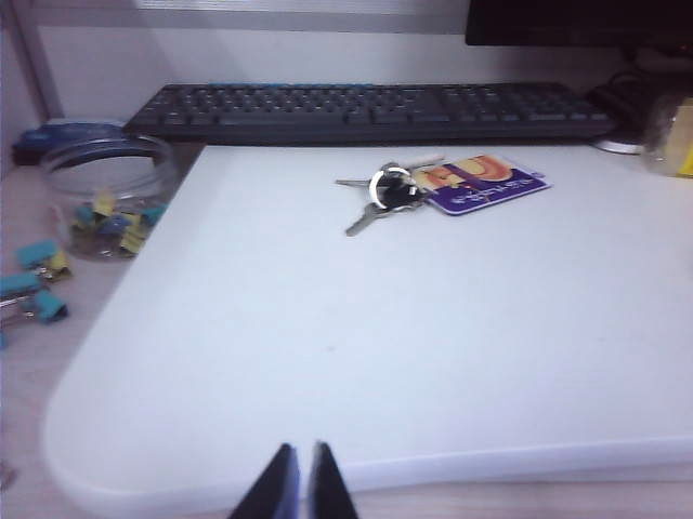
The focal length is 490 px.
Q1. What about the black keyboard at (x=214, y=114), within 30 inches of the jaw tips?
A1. yep

